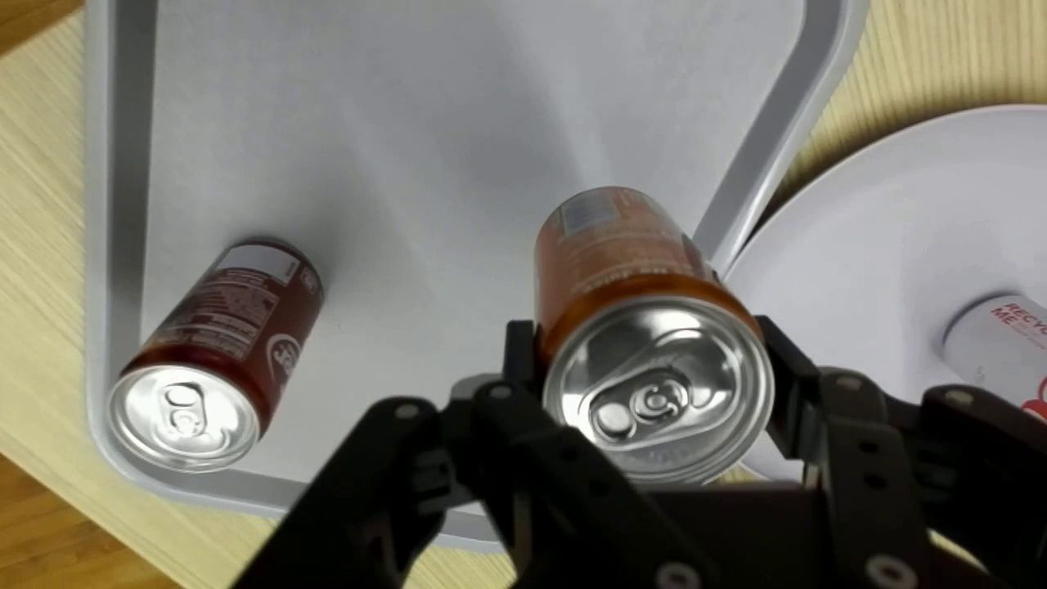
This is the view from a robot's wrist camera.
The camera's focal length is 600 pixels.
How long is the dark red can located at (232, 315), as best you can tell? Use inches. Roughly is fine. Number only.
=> 4
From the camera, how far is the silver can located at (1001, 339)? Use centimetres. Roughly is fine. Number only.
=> 32
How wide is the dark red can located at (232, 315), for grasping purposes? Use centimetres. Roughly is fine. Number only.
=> 6
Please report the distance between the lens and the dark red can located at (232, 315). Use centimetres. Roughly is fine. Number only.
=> 24
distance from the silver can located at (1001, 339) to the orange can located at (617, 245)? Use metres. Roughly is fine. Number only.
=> 0.29
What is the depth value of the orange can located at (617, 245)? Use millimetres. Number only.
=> 161
